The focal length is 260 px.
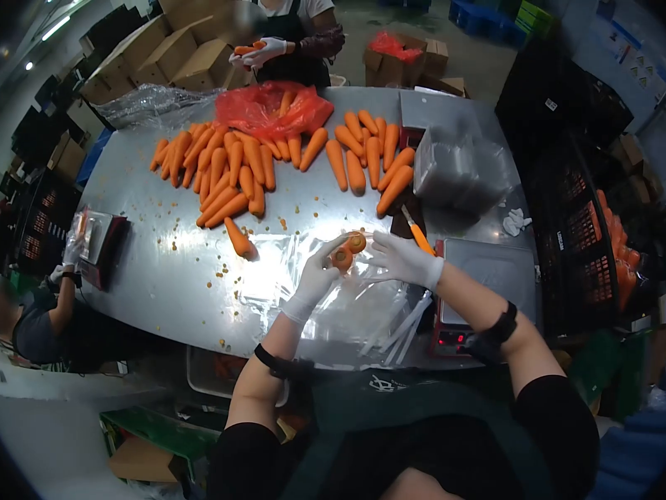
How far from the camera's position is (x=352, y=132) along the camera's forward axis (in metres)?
0.811

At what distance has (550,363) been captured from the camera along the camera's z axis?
9.73 inches

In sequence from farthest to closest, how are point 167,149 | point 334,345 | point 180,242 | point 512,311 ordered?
point 167,149 > point 180,242 > point 334,345 > point 512,311

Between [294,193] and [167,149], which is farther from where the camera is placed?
[167,149]

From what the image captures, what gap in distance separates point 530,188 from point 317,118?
37.20 inches

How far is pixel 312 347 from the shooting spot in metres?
0.643

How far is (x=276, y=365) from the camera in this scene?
1.332 ft

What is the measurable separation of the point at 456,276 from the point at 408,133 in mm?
596

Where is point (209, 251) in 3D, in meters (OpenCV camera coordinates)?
(-0.405, 0.005, 0.772)

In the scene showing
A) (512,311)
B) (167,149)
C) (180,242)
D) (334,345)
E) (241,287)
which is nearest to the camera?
(512,311)

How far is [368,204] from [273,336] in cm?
51.7

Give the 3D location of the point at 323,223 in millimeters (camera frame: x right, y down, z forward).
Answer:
(-30, -81, 765)

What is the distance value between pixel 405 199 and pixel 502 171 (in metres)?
0.318

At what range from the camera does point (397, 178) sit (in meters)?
0.744

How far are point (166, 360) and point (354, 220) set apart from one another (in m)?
1.297

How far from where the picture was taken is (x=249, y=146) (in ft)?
2.652

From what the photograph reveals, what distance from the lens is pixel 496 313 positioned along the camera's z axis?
337 mm

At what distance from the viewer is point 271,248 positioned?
751mm

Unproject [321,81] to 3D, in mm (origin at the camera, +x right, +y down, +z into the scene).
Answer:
(-64, -815, 1047)

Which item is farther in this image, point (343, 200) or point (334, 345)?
point (343, 200)

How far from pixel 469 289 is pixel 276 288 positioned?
50.4cm

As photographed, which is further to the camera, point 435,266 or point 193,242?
point 193,242

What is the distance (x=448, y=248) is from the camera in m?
0.606
